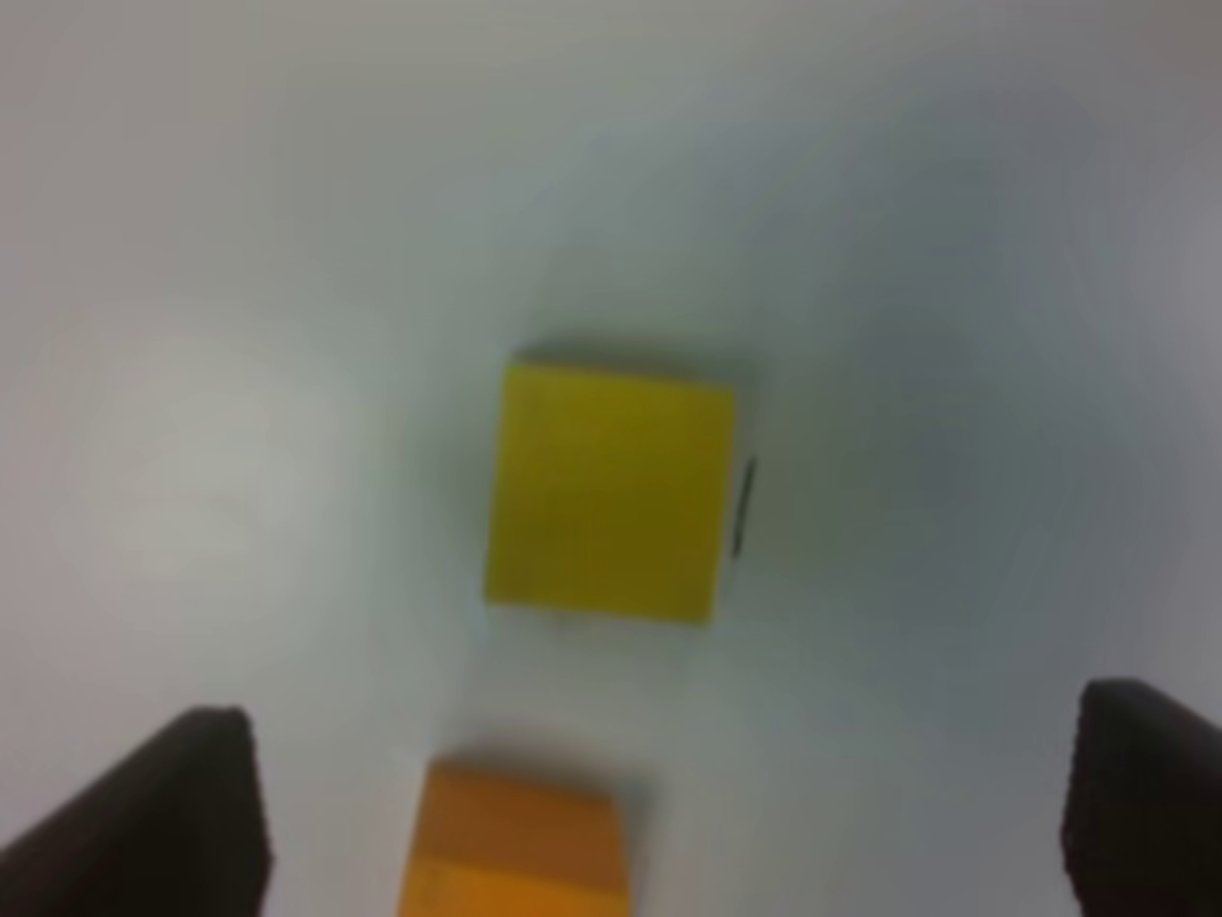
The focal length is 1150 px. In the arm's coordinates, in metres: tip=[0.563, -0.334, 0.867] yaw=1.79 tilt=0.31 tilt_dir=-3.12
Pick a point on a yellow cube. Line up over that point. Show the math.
Yellow cube: at (611, 493)
Where the gripper would land: (605, 609)
Offset right in the picture ≈ 0.001 m
Offset up in the picture ≈ 0.019 m
Picture right, in the arm's axes = (cos(yaw), sin(yaw)) = (cos(1.79), sin(1.79)) = (-0.217, 0.976)
Picture up, in the arm's axes = (-sin(yaw), cos(yaw)) = (-0.976, -0.217)
Move = offset right * picture right + offset up * picture up = 0.001 * (-0.217, 0.976) + 0.019 * (-0.976, -0.217) = (-0.019, -0.003) m
Target = tip + move = (0.563, -0.334) + (-0.019, -0.003) = (0.544, -0.337) m
Length of the move = sqrt((-0.019)^2 + (-0.003)^2) = 0.019 m
Lined up before moving (within 0.02 m)? 0.019 < 0.02, so yes
